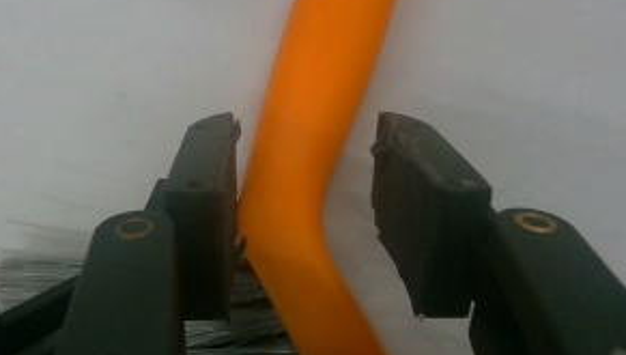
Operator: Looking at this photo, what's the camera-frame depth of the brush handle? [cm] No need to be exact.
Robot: 10 centimetres.
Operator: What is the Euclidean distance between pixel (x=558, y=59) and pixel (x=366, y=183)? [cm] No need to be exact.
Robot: 6 centimetres.
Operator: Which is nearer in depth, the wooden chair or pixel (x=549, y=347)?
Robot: This image doesn't seem to have a wooden chair in it.
